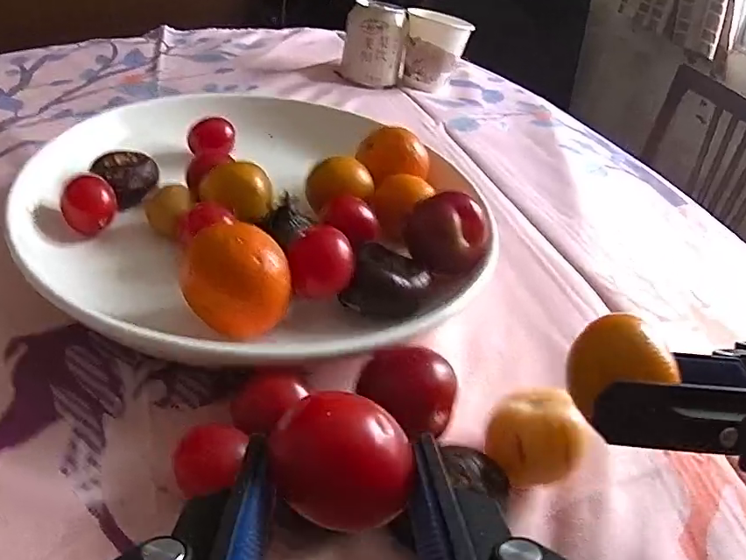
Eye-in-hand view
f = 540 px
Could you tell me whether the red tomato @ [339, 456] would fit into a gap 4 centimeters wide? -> Yes.
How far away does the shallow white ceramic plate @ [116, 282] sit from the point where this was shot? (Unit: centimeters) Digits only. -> 23.5
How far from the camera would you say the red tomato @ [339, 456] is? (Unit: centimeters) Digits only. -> 10.3
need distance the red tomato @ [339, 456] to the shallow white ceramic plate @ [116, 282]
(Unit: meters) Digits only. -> 0.173
